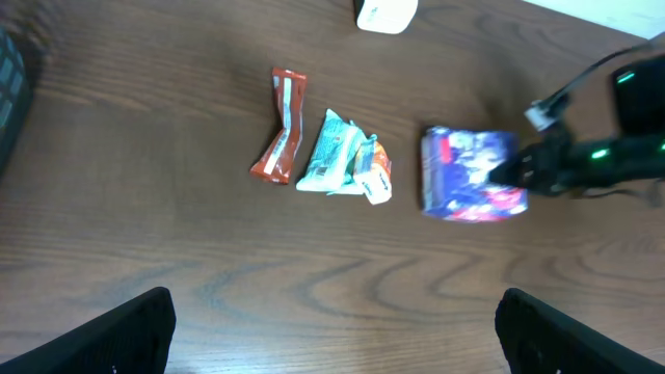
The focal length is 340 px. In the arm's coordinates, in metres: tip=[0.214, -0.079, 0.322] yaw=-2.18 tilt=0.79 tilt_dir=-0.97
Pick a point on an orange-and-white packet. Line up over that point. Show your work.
Orange-and-white packet: pixel (372, 162)
Spot straight below the gripper: (236, 286)
Error right in the picture ≈ 0.149 m
Error up in the picture ≈ 0.155 m
Picture right, in the arm's axes = (cos(yaw), sin(yaw)) = (cos(-2.18), sin(-2.18)) = (-0.572, -0.820)
Picture up, in the arm's axes = (-sin(yaw), cos(yaw)) = (0.820, -0.572)
Move = error right · picture right + error up · picture up = 0.149 · (-0.572, -0.820) + 0.155 · (0.820, -0.572) = (0.042, -0.211) m
Goal = tip + move = (0.214, -0.079) + (0.042, -0.211) = (0.256, -0.290) m
Distance to move = √(0.042² + (-0.211)²) = 0.215 m
Lined up before the move (within 0.02 m)? 0.215 ≥ 0.02, so no
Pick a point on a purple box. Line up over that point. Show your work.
Purple box: pixel (462, 154)
Spot straight below the gripper: (236, 286)
Error right in the picture ≈ 0.288 m
Error up in the picture ≈ 0.184 m
Picture right, in the arm's axes = (cos(yaw), sin(yaw)) = (cos(-2.18), sin(-2.18)) = (-0.572, -0.820)
Picture up, in the arm's axes = (-sin(yaw), cos(yaw)) = (0.820, -0.572)
Move = error right · picture right + error up · picture up = 0.288 · (-0.572, -0.820) + 0.184 · (0.820, -0.572) = (-0.014, -0.341) m
Goal = tip + move = (0.214, -0.079) + (-0.014, -0.341) = (0.200, -0.420) m
Distance to move = √((-0.014)² + (-0.341)²) = 0.341 m
Lined up before the move (within 0.02 m)? 0.341 ≥ 0.02, so no
